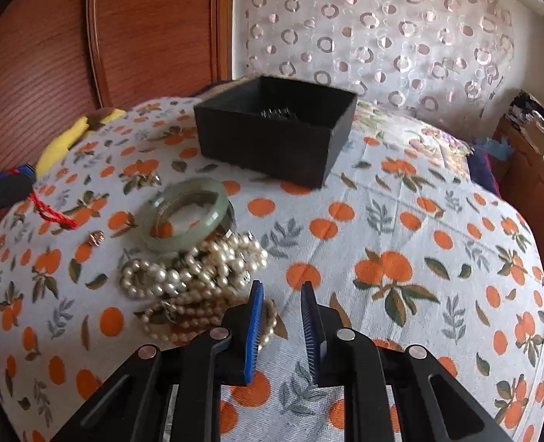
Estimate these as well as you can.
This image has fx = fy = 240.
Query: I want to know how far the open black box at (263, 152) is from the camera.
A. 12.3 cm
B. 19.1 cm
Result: B
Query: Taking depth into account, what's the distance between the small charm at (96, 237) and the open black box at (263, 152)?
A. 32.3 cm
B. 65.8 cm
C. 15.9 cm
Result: C
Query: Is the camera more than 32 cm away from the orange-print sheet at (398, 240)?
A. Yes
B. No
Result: B
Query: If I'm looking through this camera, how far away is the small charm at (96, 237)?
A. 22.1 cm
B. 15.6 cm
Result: B
